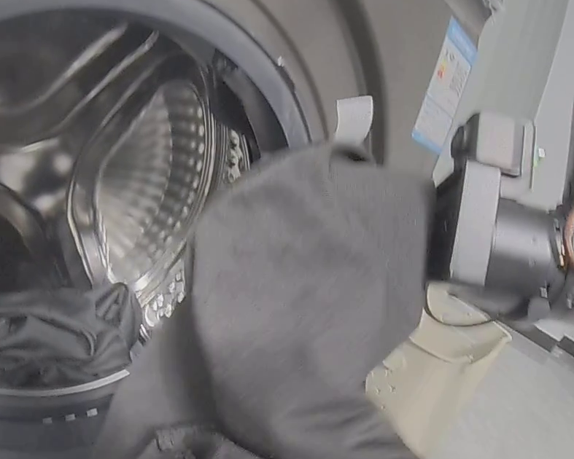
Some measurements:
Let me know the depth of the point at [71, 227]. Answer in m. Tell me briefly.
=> Roughly 0.430 m.
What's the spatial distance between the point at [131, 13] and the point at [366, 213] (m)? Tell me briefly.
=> Close to 0.138 m.
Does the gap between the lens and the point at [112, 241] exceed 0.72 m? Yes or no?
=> no
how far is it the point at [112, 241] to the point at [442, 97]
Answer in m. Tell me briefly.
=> 0.431 m
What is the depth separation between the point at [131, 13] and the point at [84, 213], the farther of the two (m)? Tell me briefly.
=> 0.280 m.
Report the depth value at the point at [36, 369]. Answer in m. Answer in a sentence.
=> It's 0.286 m away.
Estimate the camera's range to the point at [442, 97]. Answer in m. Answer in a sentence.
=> The camera is 0.333 m from the point at [442, 97].
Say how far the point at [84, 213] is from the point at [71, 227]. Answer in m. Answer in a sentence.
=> That's roughly 0.024 m.
